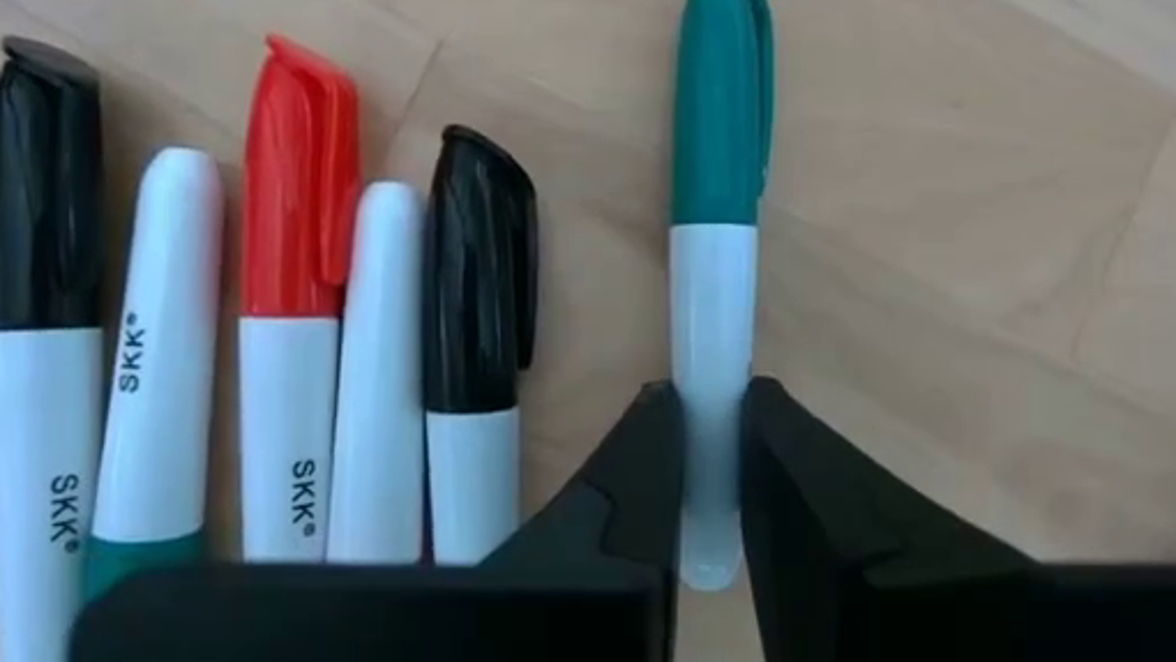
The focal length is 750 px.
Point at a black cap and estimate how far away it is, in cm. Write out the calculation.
Location: (40, 171)
Endpoints: (43, 44), (43, 328)
Apparent size = 328 - 44 = 284 px
Actual size: about 3.8 cm
Distance = focal length * actual size / apparent size = 750 * 3.8 / 284 = 10.0 cm
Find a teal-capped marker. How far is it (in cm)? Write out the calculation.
Location: (722, 91)
Endpoints: (672, 268), (754, 271)
Apparent size = sqrt((754 - 672)^2 + (271 - 268)^2) = 82 px
Actual size: about 1.1 cm
Distance = focal length * actual size / apparent size = 750 * 1.1 / 82 = 10.1 cm
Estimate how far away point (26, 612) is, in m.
0.094
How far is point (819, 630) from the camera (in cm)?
6.8
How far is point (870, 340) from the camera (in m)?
0.113
